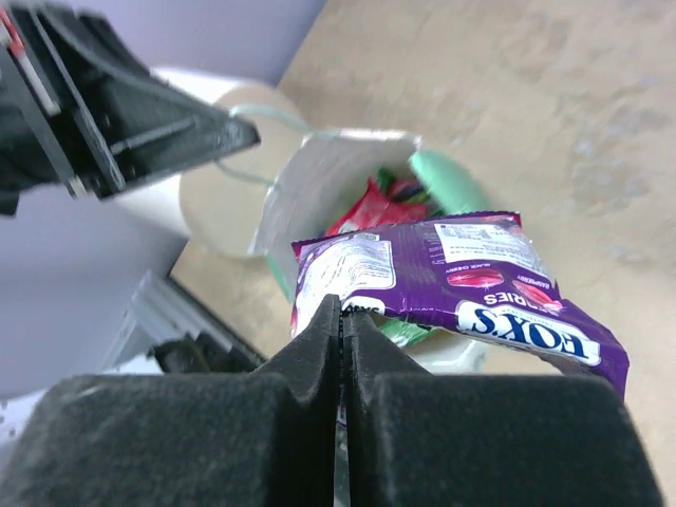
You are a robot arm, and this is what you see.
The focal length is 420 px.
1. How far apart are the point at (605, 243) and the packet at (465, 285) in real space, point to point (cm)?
41.4 cm.
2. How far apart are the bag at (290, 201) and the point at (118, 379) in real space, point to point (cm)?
32.8 cm.
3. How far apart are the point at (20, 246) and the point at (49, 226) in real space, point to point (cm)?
4.6 cm.
